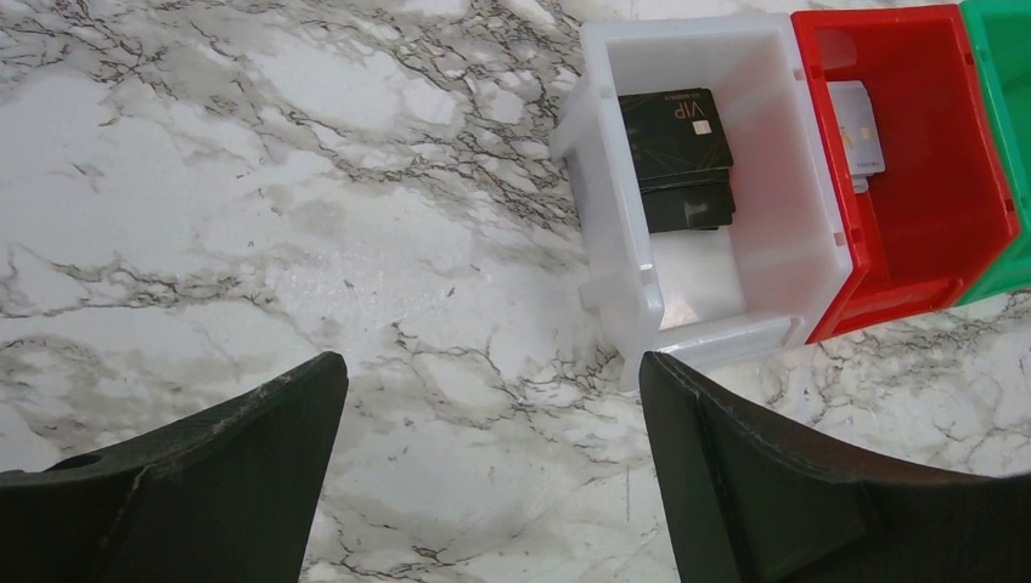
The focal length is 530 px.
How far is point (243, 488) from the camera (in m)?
0.092
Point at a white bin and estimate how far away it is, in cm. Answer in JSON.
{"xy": [710, 296], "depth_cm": 33.2}
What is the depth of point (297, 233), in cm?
28.1
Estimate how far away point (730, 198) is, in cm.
32.5
